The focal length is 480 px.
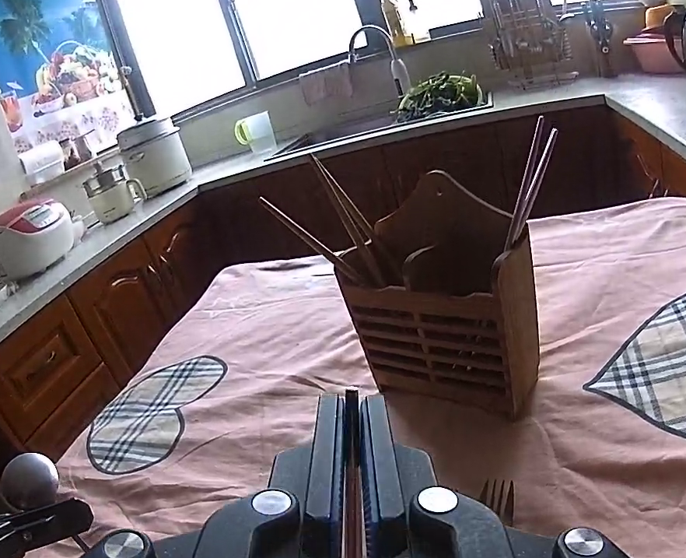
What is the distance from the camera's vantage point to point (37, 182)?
1.589m

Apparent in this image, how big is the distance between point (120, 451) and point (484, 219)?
1.396ft

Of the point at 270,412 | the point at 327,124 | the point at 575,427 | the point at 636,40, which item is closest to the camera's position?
the point at 575,427

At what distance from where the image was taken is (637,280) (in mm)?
448

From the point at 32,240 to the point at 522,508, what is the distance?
1.394 m

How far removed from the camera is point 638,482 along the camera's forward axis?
253 mm

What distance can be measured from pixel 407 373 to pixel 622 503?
0.704ft

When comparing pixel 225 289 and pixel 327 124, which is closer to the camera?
pixel 225 289

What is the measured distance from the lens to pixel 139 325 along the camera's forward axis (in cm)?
136.0

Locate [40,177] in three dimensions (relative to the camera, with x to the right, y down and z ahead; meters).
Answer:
(-1.202, -0.408, 1.603)

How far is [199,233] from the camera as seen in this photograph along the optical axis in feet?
5.526

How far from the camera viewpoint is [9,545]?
0.146 meters

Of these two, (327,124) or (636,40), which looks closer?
(636,40)

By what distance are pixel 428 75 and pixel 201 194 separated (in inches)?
39.15

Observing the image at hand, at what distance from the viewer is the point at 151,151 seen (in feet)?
5.639

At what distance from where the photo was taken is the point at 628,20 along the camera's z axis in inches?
54.03

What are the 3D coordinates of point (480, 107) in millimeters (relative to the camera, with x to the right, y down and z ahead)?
(418, -525, 1357)

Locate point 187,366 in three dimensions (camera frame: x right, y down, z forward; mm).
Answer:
(-198, 111, 579)

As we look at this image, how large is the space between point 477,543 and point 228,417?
0.434 meters

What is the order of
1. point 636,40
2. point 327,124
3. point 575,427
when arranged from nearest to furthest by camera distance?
point 575,427 → point 636,40 → point 327,124

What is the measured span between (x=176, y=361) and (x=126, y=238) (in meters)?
0.904

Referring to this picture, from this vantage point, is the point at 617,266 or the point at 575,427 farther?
the point at 617,266

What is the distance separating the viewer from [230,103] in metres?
2.080
